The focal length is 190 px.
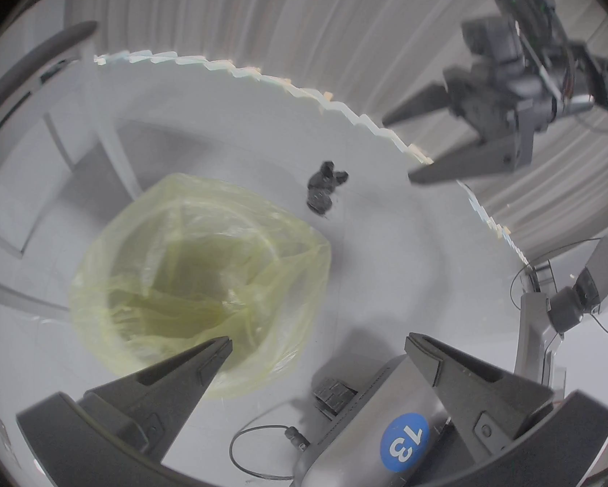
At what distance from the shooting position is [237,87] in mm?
778

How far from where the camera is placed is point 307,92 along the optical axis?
3.135 feet

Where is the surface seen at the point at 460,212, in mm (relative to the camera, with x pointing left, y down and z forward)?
(-1161, -233, 1123)

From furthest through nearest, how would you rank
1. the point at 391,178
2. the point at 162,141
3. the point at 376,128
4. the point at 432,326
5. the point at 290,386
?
the point at 376,128
the point at 391,178
the point at 432,326
the point at 162,141
the point at 290,386

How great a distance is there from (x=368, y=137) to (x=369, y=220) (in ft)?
2.08

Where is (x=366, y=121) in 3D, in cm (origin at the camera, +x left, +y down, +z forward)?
(-39.3, -78.8, 104.2)

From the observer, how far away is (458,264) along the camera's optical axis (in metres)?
0.83

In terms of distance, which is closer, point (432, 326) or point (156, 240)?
point (156, 240)

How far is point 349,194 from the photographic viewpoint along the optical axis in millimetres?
707

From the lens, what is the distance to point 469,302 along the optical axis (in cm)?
74.4

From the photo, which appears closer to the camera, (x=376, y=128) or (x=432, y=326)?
(x=432, y=326)

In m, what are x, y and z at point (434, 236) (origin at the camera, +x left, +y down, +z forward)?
(-0.665, -0.038, 0.834)

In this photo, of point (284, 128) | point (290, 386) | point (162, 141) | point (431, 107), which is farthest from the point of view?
point (284, 128)

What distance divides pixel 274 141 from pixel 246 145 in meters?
0.12

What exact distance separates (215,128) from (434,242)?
3.587ft

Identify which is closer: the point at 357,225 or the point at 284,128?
the point at 357,225

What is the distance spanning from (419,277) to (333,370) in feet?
1.62

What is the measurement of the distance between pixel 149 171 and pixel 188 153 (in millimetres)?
137

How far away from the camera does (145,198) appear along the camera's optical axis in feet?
0.61

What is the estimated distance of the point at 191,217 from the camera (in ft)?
0.75

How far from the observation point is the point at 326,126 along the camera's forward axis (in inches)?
34.25

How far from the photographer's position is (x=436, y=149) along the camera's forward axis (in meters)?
1.07

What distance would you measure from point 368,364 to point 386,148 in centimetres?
113.6
